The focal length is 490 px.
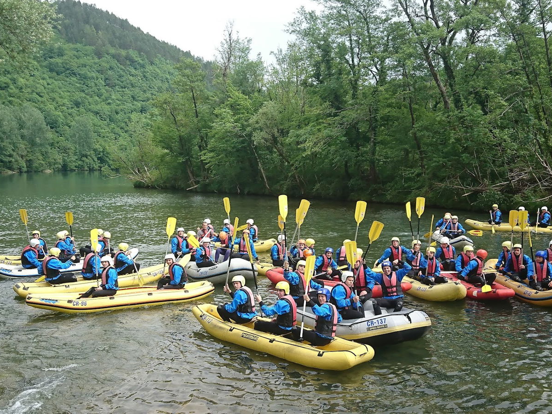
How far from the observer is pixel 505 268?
13.2 meters

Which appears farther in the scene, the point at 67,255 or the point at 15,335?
the point at 67,255

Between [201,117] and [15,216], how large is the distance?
24.8 m

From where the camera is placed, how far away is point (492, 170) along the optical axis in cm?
2953

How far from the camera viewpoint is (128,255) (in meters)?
16.0

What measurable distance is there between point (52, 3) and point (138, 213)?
63.4 ft

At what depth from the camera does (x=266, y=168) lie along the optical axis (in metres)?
46.1

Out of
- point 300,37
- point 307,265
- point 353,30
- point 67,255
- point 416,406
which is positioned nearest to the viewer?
point 416,406

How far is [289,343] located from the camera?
9.20 meters

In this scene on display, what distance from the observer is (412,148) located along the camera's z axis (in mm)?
33659

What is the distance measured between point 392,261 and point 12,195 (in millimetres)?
40633

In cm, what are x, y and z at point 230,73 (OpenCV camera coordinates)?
(-491, -1442, 5309)

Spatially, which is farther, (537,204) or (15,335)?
(537,204)

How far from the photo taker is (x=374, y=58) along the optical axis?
32.7m

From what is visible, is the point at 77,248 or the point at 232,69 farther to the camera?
the point at 232,69

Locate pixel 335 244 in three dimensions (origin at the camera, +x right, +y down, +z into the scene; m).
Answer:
(2.53, 1.60, 20.63)

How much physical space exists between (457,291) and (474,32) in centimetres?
2348

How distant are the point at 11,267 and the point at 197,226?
39.2ft

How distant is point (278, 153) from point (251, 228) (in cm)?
2385

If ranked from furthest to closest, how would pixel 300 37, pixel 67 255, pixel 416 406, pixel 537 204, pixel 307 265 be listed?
pixel 300 37 > pixel 537 204 > pixel 67 255 > pixel 307 265 > pixel 416 406

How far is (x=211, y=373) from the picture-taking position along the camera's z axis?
354 inches

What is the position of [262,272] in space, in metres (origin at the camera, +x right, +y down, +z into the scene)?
(-0.43, 2.13, 15.92)

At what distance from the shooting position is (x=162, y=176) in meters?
57.4
